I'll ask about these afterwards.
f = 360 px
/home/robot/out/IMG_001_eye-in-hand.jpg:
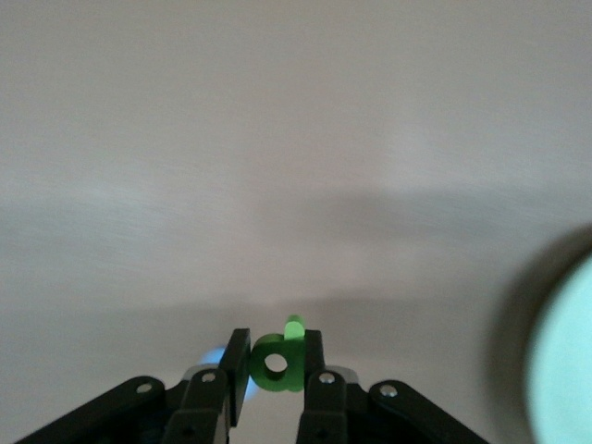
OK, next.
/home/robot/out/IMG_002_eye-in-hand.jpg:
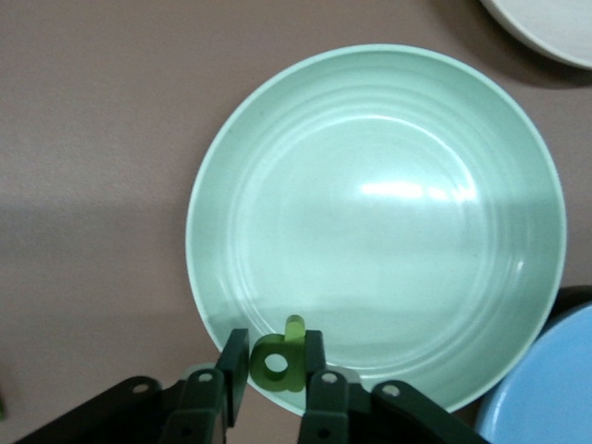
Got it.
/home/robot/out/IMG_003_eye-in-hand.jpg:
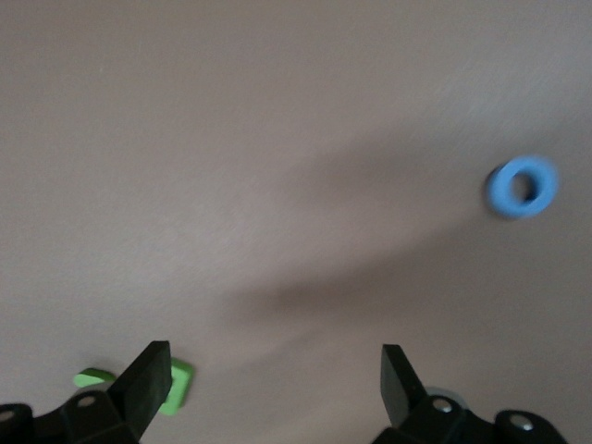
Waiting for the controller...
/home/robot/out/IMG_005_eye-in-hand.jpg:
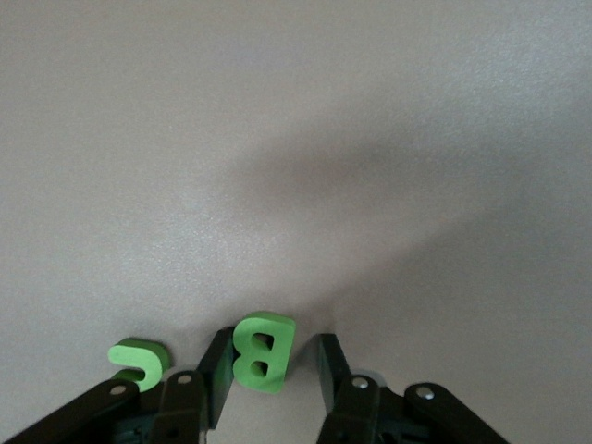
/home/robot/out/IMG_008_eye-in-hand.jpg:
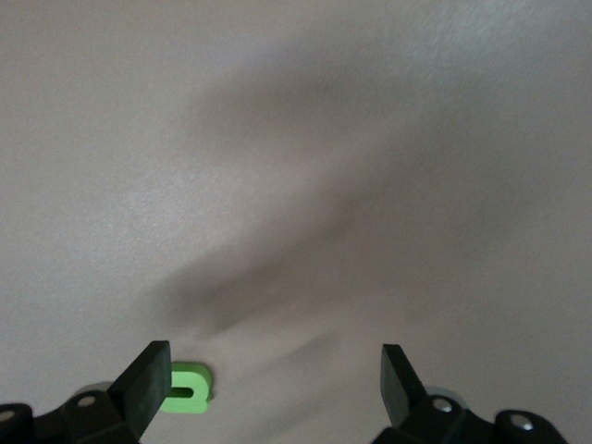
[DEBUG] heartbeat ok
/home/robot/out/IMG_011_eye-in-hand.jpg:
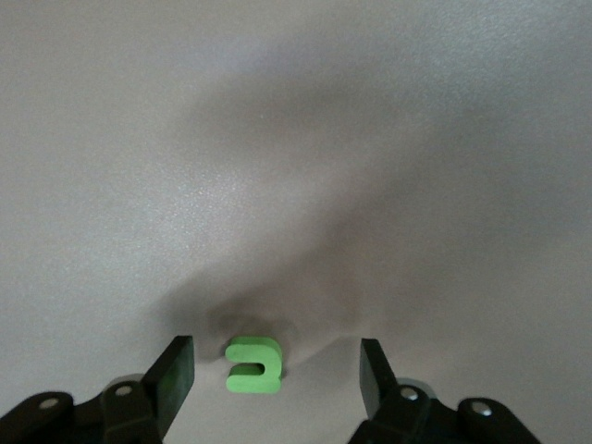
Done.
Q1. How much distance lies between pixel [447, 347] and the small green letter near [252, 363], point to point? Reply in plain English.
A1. About 8.8 cm apart.

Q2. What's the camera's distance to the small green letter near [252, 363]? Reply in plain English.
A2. Around 16.2 cm.

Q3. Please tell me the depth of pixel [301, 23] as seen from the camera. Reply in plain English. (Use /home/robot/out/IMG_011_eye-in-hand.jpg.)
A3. The camera is 13.8 cm from pixel [301, 23].

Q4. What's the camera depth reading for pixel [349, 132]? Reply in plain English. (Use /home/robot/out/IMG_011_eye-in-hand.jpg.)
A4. Depth: 14.5 cm.

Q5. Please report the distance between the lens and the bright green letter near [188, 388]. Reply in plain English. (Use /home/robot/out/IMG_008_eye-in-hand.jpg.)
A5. The depth is 18.3 cm.

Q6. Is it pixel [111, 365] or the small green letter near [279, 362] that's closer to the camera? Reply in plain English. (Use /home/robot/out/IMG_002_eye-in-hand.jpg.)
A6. The small green letter near [279, 362], it seems.

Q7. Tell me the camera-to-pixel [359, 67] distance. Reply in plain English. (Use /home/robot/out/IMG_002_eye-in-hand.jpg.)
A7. The depth is 17.7 cm.

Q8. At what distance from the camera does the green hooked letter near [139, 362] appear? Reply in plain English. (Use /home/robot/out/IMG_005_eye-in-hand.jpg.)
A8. The green hooked letter near [139, 362] sits about 15.0 cm away.

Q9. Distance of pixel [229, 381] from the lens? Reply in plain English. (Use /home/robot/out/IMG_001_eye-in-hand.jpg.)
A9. 12.5 cm from the camera.

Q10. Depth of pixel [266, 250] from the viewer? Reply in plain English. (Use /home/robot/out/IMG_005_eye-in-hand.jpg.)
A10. It's about 15.2 cm away.

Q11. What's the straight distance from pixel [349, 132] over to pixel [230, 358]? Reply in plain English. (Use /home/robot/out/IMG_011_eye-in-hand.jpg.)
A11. It comes to 10.7 cm.

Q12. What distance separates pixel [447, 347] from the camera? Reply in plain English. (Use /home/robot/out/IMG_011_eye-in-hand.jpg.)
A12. Estimated at 16.0 cm.

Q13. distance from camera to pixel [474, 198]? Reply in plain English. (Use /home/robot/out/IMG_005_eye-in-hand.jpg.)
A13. Approximately 14.8 cm.

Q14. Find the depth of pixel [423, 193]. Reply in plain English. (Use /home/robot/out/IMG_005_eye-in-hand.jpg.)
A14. Around 14.8 cm.

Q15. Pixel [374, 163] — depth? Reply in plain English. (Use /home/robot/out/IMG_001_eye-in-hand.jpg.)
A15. It's 21.9 cm away.

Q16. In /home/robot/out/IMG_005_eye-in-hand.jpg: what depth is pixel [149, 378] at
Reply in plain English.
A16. 15.0 cm, roughly.

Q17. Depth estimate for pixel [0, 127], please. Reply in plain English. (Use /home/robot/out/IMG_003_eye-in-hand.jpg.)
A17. 23.3 cm or so.

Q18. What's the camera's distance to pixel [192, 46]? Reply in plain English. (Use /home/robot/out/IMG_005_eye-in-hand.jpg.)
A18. Maybe 14.9 cm.

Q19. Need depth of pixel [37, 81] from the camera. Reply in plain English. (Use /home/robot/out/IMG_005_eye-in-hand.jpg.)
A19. 15.2 cm, roughly.

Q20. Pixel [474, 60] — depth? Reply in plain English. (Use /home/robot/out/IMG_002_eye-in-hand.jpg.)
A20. About 20.4 cm.

